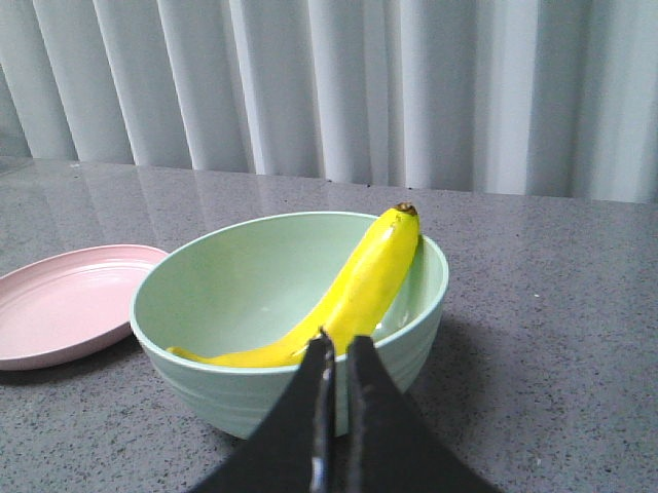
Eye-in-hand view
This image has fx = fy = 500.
Looking at this photo, is the spot at (223, 307) or the spot at (25, 139) farther from where the picture was taken? Answer in a sentence. Answer: Ranking the spot at (223, 307) and the spot at (25, 139) by depth, the farther comes out as the spot at (25, 139).
How far off is the spot at (319, 362) from whoever took this picture? A rough figure will do. Answer in a sentence. Answer: The camera is separated from the spot at (319, 362) by 10 centimetres.
The spot at (32, 33) and the spot at (315, 244): which one is nearer to the camera? Answer in a sentence. Answer: Between the spot at (32, 33) and the spot at (315, 244), the one more in the foreground is the spot at (315, 244).
From this vantage point, how far off is the spot at (67, 115)? A rough figure will do. Answer in a sentence. Answer: In this image, the depth of the spot at (67, 115) is roughly 100 centimetres.
how far is it the spot at (319, 362) to the spot at (223, 307)
A rough figure will do. Answer in a sentence. Answer: A straight line from the spot at (319, 362) to the spot at (223, 307) would be 30 centimetres long.
What distance is the spot at (378, 209) from the camera at? A rough figure will do. Answer in a sentence. Answer: The camera depth at the spot at (378, 209) is 66 centimetres.
